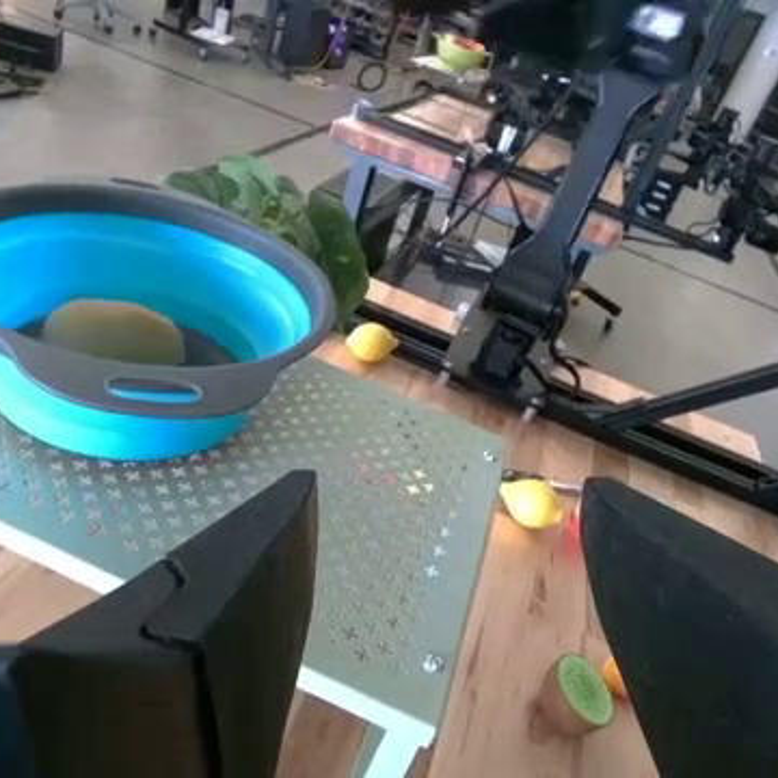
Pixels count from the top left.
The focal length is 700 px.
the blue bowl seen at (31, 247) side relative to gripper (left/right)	Left.
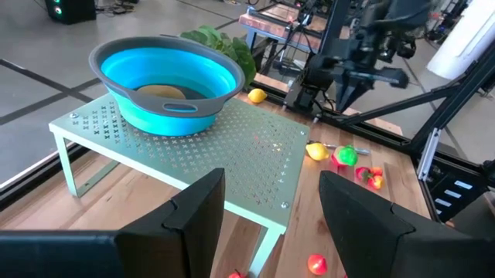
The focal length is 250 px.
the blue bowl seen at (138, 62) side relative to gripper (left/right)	Left.
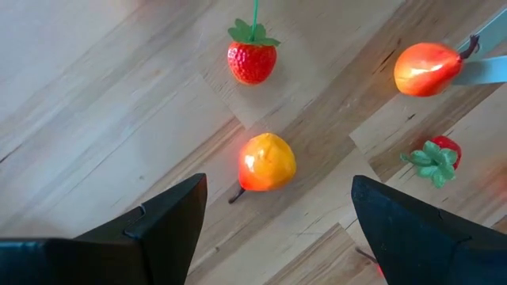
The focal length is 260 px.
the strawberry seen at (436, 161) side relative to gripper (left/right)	Right.
